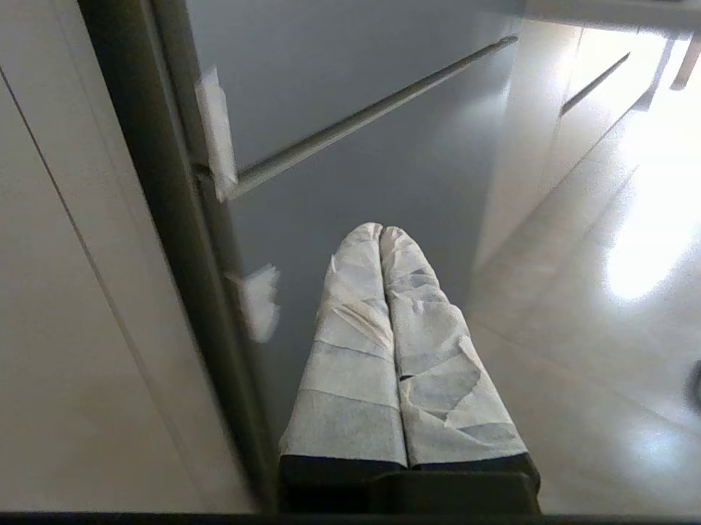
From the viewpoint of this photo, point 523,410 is 121.8 centimetres away.
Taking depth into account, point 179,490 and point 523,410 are 87.9 centimetres apart.
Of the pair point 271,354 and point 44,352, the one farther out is point 271,354.
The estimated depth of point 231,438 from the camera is 74.4 centimetres.
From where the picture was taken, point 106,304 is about 45.5 centimetres away.
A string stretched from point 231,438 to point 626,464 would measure 94.0 centimetres.
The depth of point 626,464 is 112.2 centimetres.
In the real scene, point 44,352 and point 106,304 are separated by 6.8 centimetres, point to point.
